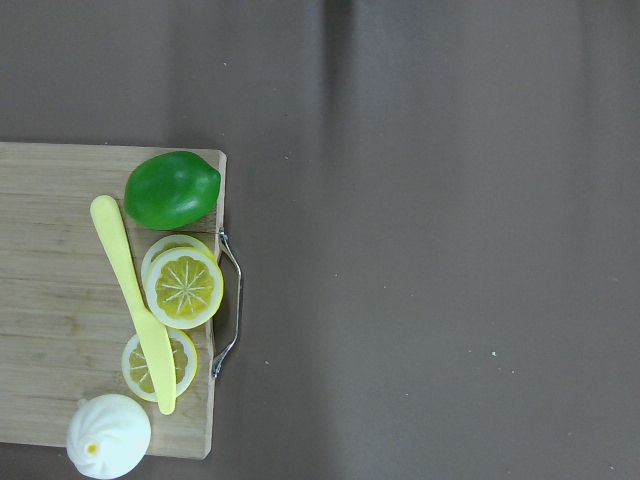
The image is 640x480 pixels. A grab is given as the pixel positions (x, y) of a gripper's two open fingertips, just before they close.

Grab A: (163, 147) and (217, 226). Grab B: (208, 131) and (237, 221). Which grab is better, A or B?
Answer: A

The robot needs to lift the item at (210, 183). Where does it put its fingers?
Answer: [[161, 150], [195, 238]]

